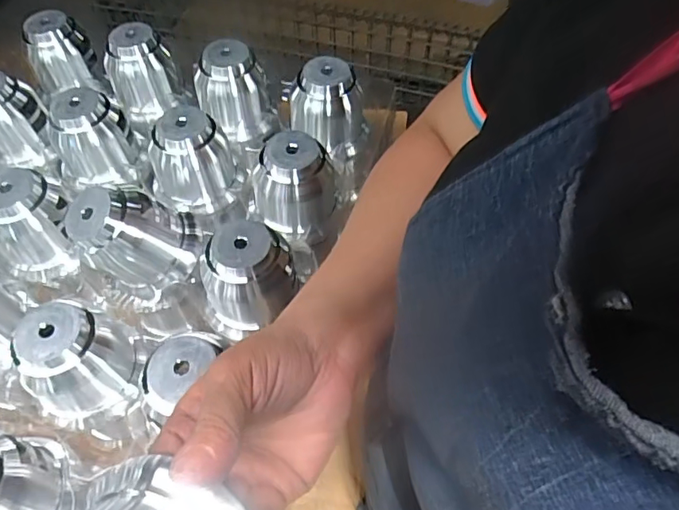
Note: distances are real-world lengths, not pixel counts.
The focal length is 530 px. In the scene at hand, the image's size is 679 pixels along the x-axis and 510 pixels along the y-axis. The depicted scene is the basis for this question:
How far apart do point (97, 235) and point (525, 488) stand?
13.67 inches

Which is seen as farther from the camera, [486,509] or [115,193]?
[115,193]

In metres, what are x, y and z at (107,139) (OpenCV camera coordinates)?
(-0.233, -0.115, 0.518)

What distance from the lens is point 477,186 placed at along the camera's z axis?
0.741 feet

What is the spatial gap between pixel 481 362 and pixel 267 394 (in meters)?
0.092

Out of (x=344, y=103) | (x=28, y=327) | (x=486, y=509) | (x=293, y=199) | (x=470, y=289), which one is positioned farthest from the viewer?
(x=344, y=103)

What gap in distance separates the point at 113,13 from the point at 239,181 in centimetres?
176.1

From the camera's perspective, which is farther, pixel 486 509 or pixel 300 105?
pixel 300 105

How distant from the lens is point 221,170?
1.679 feet

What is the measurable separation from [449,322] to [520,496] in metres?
0.069

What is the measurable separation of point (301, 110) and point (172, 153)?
14.6 cm

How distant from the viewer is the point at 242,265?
39.2 cm

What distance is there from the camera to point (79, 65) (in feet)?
2.018

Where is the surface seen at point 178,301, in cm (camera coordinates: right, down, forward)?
(-15.2, 4.4, 49.1)

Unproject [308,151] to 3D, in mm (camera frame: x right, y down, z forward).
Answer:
(-28, -92, 464)

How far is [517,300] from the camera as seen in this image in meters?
0.200

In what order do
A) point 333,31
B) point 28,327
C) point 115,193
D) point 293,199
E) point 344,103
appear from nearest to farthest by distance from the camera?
point 28,327, point 115,193, point 293,199, point 344,103, point 333,31

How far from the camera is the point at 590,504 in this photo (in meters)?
0.162

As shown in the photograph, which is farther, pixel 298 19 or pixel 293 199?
pixel 298 19

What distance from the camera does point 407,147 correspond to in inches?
14.46

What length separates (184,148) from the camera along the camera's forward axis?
1.545ft

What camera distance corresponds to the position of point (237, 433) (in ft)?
0.694
